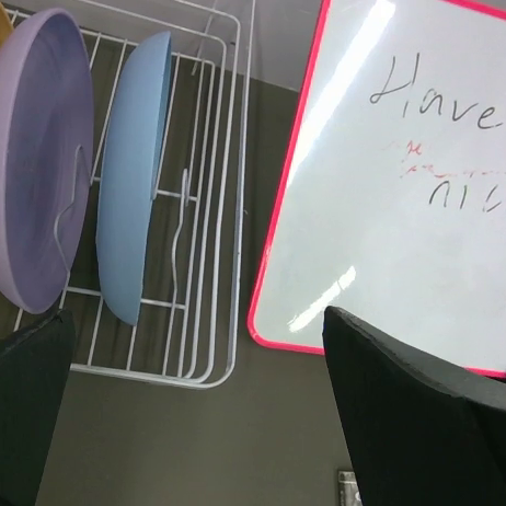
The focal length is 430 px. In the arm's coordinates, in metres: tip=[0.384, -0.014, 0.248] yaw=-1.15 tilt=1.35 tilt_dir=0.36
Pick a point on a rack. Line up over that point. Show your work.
Rack: pixel (182, 344)
Spot straight below the gripper: (130, 410)
Offset right in the picture: about 0.040 m
Offset up in the picture: about 0.055 m
Picture right, in the arm's axes = (cos(yaw), sin(yaw)) = (cos(-1.15), sin(-1.15)) = (0.408, -0.913)
Picture up, in the arm's axes = (-sin(yaw), cos(yaw)) = (0.913, 0.408)
Move = offset right * picture right + offset up * picture up = 0.040 * (0.408, -0.913) + 0.055 * (0.913, 0.408) = (0.067, -0.014) m
Target = tip + move = (0.384, -0.014) + (0.067, -0.014) = (0.451, -0.028) m
Distance to move = sqrt(0.067^2 + (-0.014)^2) = 0.068 m
Lined up before moving (within 0.02 m)? 0.068 >= 0.02, so no
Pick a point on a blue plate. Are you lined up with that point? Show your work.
Blue plate: pixel (138, 112)
Spot straight below the gripper: (130, 410)
Offset right in the picture: about -0.025 m
Offset up in the picture: about 0.122 m
Picture right, in the arm's axes = (cos(yaw), sin(yaw)) = (cos(-1.15), sin(-1.15)) = (0.408, -0.913)
Picture up, in the arm's axes = (-sin(yaw), cos(yaw)) = (0.913, 0.408)
Move = offset right * picture right + offset up * picture up = -0.025 * (0.408, -0.913) + 0.122 * (0.913, 0.408) = (0.101, 0.073) m
Target = tip + move = (0.384, -0.014) + (0.101, 0.073) = (0.485, 0.059) m
Distance to move = sqrt(0.101^2 + 0.073^2) = 0.125 m
Lined up (within 0.02 m)? 0.125 >= 0.02, so no
